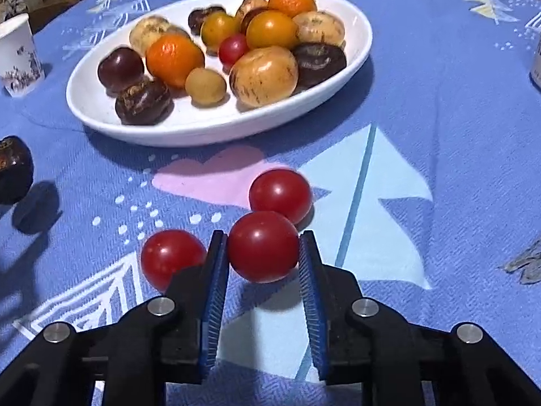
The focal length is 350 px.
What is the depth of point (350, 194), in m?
0.187
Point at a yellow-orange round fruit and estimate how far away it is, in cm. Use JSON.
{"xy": [172, 56], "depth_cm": 24.1}
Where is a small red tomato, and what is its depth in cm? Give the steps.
Position in the image: (263, 243)
Edges: (262, 211), (262, 282)
Span in the image = 282 - 211 = 71 px
Actual span ≈ 2.6 cm
Depth = focal length · actual span / span in the image = 350 · 2.6 / 71 = 12.8 cm
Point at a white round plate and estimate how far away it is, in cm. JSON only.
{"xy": [241, 123], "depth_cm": 18.6}
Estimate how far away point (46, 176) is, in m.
0.230
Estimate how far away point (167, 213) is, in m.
0.193
